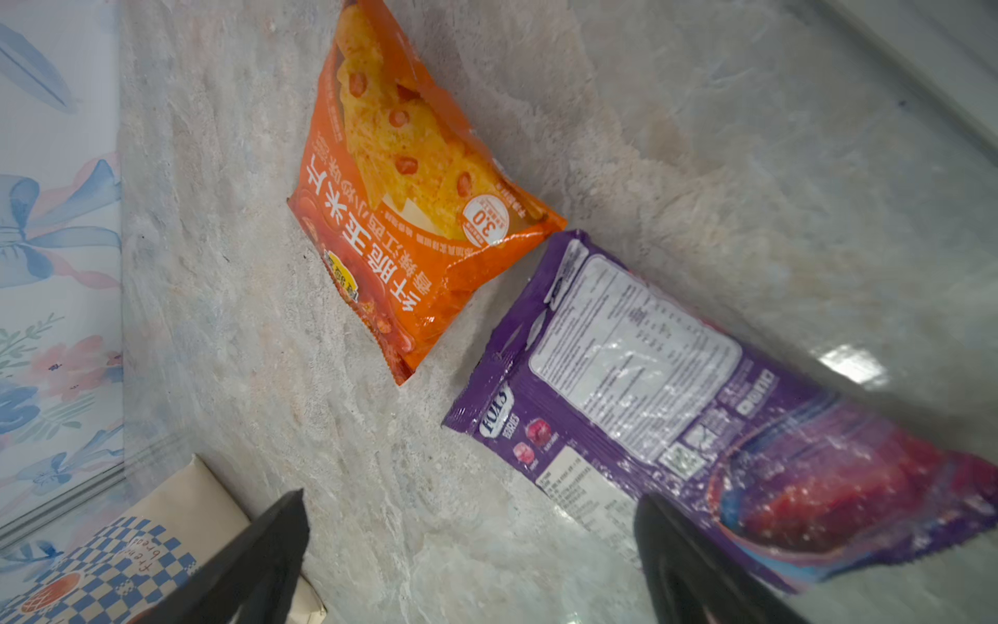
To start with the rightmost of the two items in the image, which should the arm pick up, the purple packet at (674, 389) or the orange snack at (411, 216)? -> The purple packet
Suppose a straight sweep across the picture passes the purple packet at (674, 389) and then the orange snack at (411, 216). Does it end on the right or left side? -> Left
